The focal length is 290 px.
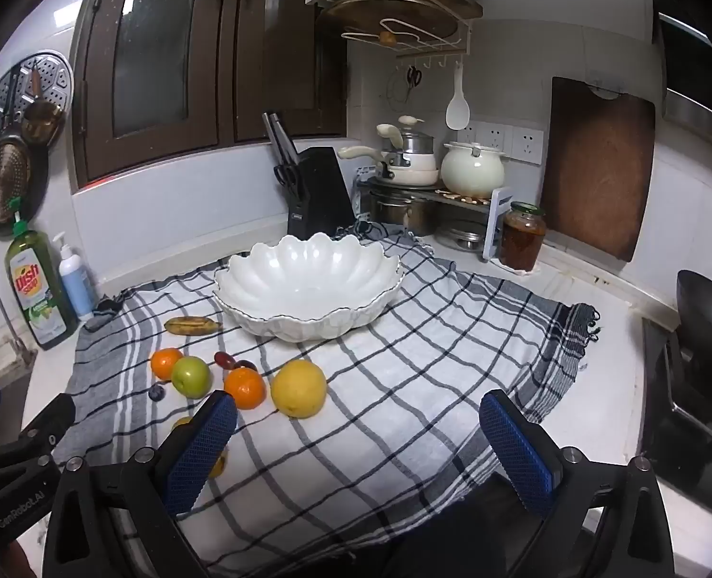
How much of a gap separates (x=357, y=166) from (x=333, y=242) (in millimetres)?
342

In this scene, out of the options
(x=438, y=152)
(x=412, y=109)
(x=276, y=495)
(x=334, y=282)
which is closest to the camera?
(x=276, y=495)

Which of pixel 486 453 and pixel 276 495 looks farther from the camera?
pixel 486 453

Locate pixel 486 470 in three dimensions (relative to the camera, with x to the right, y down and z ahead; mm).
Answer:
(131, 179, 232)

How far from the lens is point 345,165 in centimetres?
74.6

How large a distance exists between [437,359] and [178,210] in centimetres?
59.7

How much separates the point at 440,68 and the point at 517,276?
0.562m

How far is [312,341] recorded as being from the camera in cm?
38.7

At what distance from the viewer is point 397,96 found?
28.54 inches

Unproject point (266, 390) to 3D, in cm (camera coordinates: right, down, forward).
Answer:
(-9.7, 10.9, 29.3)

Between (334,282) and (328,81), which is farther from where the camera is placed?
(328,81)

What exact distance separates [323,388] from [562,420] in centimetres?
27.8

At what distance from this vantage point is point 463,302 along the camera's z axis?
47.2 centimetres

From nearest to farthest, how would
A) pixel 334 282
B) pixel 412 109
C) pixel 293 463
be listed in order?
pixel 293 463
pixel 334 282
pixel 412 109

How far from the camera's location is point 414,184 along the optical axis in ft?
2.297

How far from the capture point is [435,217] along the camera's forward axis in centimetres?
76.2

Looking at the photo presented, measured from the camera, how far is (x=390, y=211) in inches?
28.92

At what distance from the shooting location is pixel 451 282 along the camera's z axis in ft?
1.681

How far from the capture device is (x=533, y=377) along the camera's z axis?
1.029 feet

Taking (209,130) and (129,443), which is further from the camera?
(209,130)

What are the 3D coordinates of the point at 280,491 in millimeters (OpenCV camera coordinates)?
(-66, 174, 204)

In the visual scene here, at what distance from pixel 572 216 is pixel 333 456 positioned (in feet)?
2.282

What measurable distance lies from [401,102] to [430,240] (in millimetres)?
423
